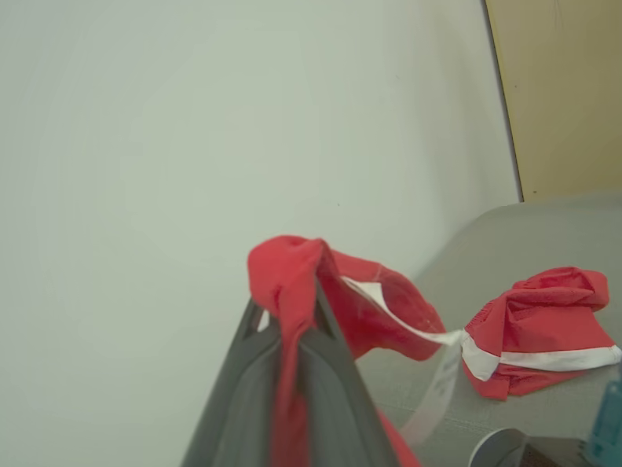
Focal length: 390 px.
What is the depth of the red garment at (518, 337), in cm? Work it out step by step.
Real size ≈ 17.3 cm
Opposite edges: (463, 357), (592, 312)
Apparent size = √((592 − 463)² + (357 − 312)²) = 137 px
Distance = focal length × real size / apparent size = 390 × 17.3 / 137 = 49.2 cm
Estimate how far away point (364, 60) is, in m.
0.86
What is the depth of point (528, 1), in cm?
130.4
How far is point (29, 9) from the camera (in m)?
0.42
